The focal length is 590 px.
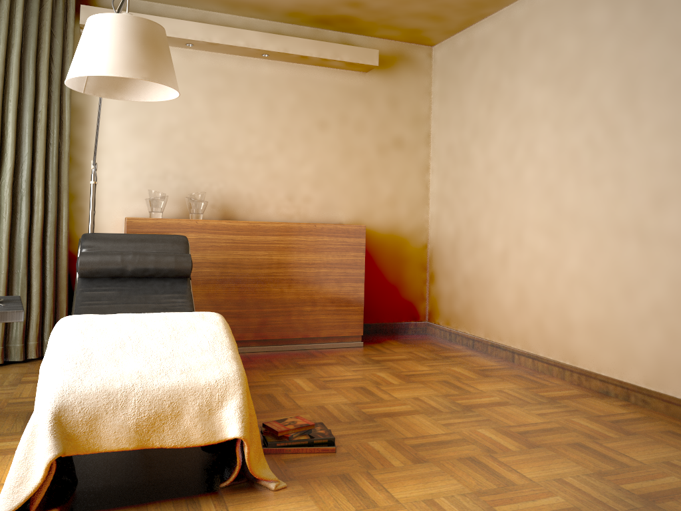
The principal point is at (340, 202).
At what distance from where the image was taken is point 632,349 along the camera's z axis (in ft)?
10.1

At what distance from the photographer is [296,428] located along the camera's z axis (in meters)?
2.29

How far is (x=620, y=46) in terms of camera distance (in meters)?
3.22

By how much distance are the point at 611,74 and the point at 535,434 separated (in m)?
1.98

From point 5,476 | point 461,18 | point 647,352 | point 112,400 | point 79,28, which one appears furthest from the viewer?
point 461,18

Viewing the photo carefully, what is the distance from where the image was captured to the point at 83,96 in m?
4.09

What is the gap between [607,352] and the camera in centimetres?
321

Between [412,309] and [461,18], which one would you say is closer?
[461,18]

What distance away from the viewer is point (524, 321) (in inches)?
152

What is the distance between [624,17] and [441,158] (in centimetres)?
197

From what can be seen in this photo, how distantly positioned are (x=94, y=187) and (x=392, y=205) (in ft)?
7.90

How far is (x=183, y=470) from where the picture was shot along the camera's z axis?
6.73 ft

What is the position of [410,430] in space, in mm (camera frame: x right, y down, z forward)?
(302, 980, 2525)

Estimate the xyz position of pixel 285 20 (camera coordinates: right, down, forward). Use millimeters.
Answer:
(-428, -1418, 4587)

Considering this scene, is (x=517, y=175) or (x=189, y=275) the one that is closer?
(x=189, y=275)

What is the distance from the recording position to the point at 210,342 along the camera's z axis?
81.2 inches

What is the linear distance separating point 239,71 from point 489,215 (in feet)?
7.13

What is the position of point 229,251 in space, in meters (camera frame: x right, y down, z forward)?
(-0.75, 0.33, 3.98)

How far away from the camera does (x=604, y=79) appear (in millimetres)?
3318

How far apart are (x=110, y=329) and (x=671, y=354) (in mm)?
2557

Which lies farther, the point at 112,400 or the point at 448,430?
the point at 448,430

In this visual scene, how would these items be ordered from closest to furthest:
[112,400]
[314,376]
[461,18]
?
[112,400] < [314,376] < [461,18]

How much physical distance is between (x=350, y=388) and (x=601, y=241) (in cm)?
162
